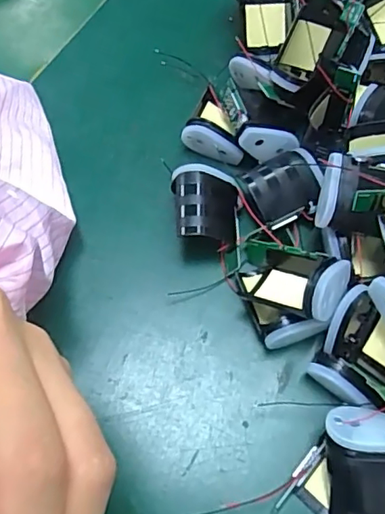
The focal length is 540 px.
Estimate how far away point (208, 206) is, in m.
0.26
